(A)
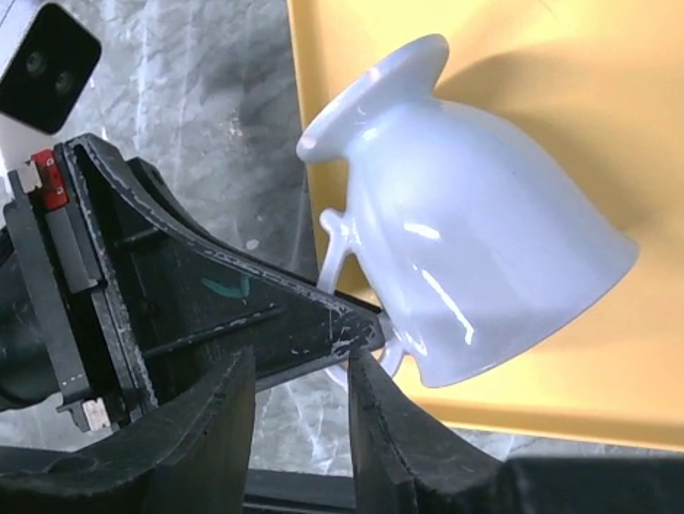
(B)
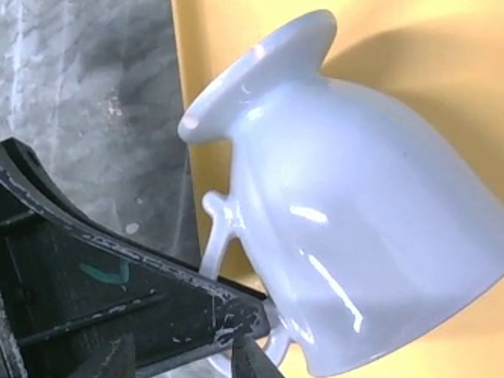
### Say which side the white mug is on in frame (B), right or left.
right

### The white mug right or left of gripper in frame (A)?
right

